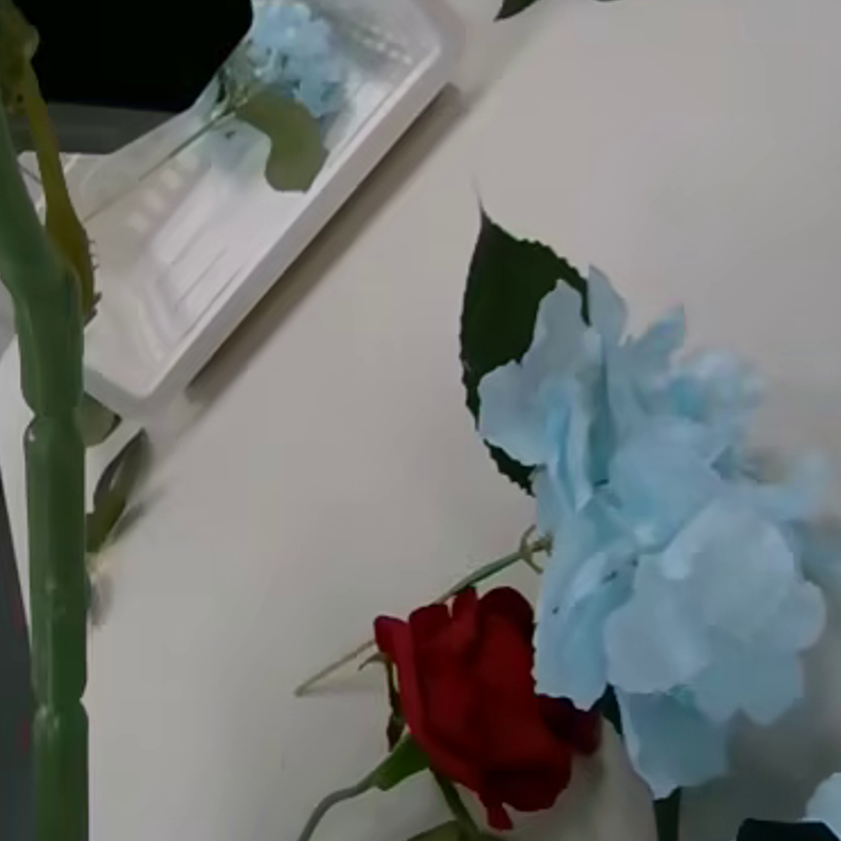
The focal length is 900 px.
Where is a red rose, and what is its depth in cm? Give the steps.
Location: (467, 683)
Edges: (431, 605), (551, 801)
Apparent span = sqrt((551 - 431)^2 + (801 - 605)^2) = 230 px
Real span: about 8.6 cm
Distance = focal length * real span / apparent span = 900 * 8.6 / 230 = 33.7 cm
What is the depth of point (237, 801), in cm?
46.1
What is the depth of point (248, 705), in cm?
48.7
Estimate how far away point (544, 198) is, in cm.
51.2
